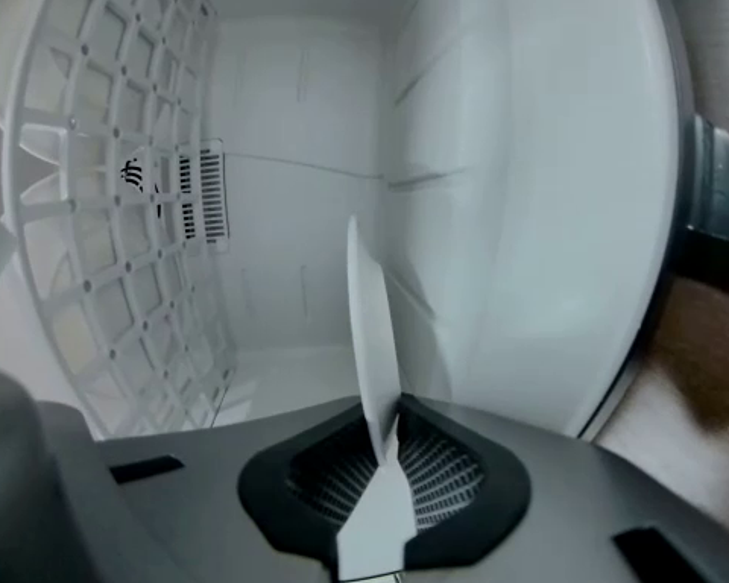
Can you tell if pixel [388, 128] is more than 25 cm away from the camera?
No
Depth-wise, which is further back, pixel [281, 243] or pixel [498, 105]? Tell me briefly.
Pixel [281, 243].
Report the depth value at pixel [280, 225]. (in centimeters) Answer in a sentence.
That's 20.6 cm.
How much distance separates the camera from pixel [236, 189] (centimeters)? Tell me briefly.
18.9 cm or so.
